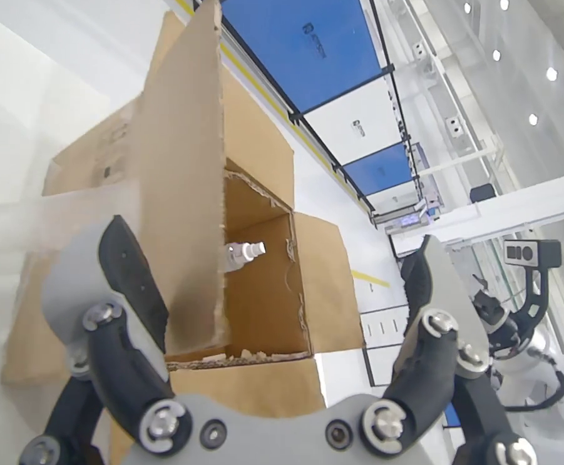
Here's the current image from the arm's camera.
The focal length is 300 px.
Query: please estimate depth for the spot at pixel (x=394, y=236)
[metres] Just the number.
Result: 5.790
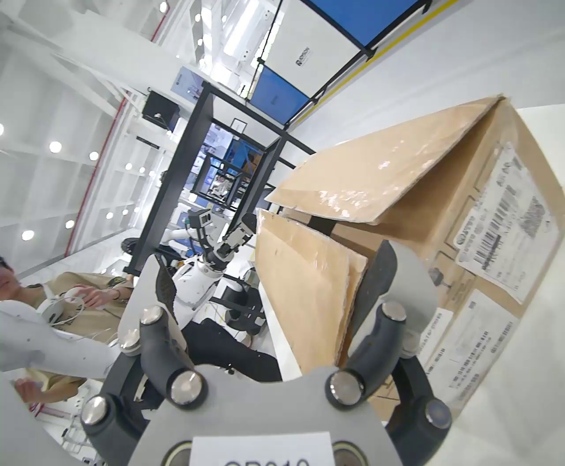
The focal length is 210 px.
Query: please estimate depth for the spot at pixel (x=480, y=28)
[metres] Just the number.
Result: 1.076
